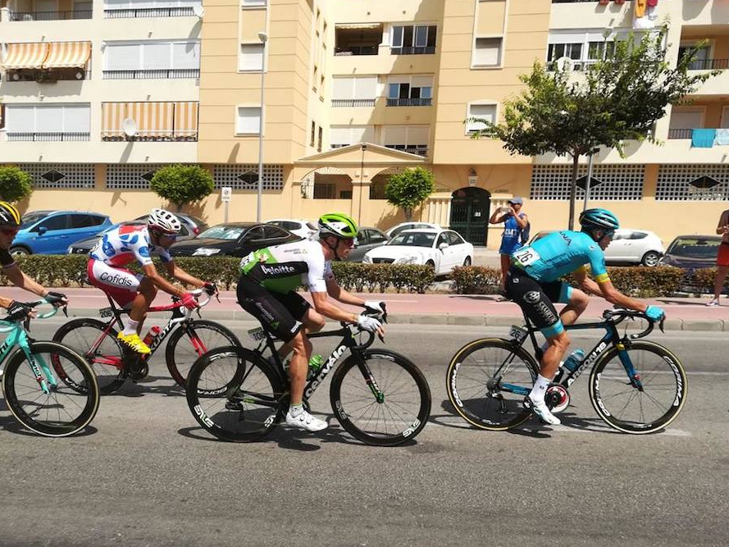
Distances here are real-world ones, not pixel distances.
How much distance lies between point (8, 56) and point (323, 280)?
1373 inches

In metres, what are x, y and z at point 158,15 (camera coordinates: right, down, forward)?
(-11.49, -14.43, 29.57)

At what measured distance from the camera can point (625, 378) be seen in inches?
180

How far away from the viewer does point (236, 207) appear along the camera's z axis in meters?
30.6

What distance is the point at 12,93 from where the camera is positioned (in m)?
30.2

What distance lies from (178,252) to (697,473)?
12035 millimetres

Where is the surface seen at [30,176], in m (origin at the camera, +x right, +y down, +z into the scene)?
(-19.40, -5.62, 30.80)

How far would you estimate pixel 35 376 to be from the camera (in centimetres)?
424

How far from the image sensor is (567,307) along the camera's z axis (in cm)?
497

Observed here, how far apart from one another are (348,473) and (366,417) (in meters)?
0.64

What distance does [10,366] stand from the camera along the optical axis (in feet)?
13.8

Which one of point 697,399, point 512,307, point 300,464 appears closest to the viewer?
point 300,464

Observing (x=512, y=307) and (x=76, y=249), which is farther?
(x=76, y=249)

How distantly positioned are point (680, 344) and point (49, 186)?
34.0 m

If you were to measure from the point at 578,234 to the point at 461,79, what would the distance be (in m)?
26.0

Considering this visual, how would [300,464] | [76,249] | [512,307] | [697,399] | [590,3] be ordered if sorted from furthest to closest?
[590,3], [76,249], [512,307], [697,399], [300,464]

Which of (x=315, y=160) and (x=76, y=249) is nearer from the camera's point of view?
(x=76, y=249)

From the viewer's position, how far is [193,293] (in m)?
5.18

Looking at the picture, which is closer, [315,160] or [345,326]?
[345,326]

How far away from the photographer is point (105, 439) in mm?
4231

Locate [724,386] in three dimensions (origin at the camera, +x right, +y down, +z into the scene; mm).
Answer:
(3990, 1254, 5854)

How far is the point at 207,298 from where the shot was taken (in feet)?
18.0

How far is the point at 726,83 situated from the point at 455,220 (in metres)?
14.5
